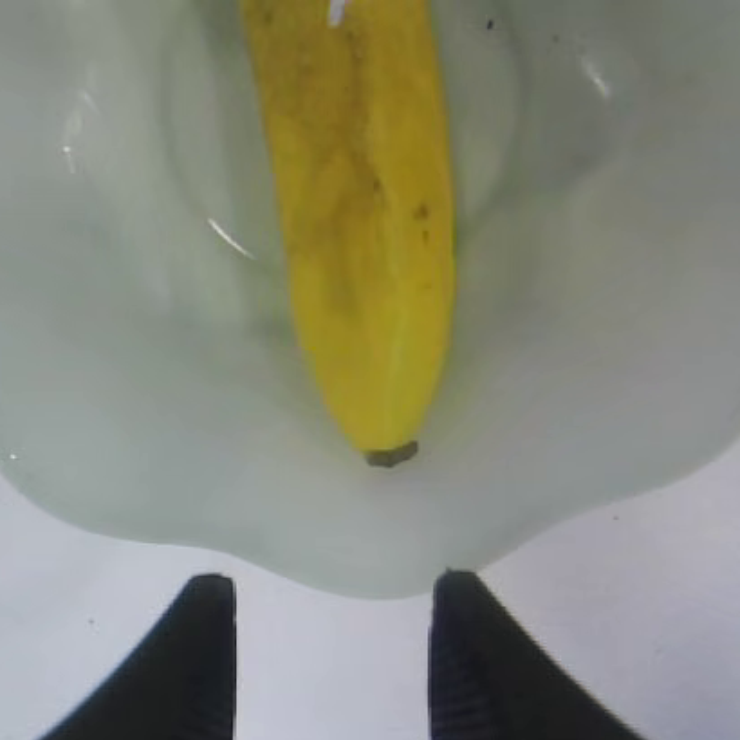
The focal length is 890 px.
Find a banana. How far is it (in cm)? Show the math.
Pixel: (349, 89)
Edge pixels: (283, 238), (452, 209)
Span in pixels = √((452 − 283)² + (238 − 209)²) = 171 px
Real span ≈ 3.8 cm
Depth = focal length × real span / span in pixels = 890 × 3.8 / 171 = 19.8 cm
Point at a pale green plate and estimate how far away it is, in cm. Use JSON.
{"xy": [37, 172], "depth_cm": 22.5}
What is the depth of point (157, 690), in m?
0.087
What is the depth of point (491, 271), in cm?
22.5
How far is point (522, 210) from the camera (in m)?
0.223
